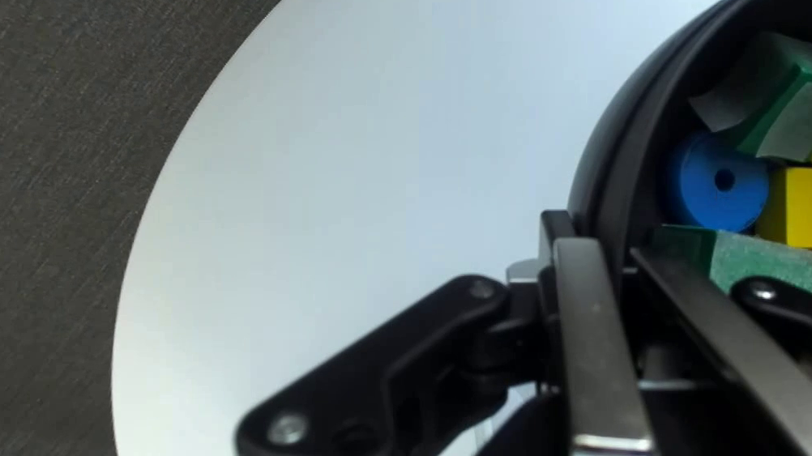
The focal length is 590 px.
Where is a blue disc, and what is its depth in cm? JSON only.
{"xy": [717, 177], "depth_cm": 19.0}
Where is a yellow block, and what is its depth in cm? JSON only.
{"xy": [811, 218], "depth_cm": 18.1}
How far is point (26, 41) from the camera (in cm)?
108.5
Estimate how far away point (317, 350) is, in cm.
46.8
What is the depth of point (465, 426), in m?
0.114
